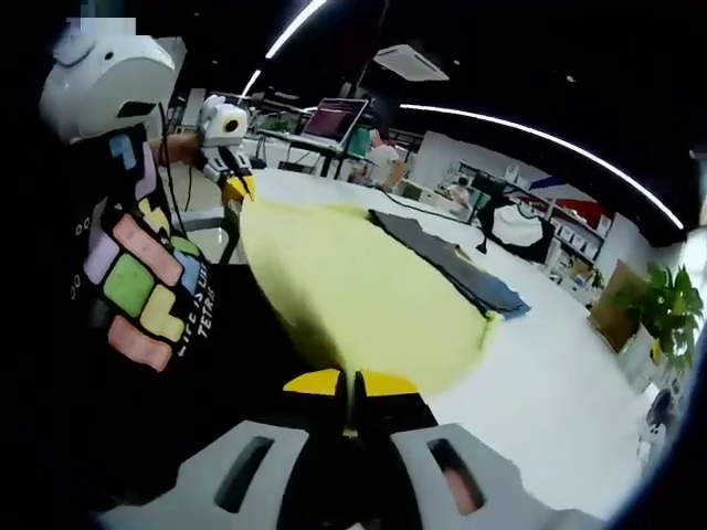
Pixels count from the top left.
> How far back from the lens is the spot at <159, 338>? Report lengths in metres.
0.129
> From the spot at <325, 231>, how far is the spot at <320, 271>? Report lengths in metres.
0.104
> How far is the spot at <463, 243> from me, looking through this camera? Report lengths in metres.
0.611
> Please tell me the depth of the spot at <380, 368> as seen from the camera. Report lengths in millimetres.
135
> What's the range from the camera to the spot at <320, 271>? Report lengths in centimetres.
21.2
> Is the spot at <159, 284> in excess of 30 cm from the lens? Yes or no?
No.
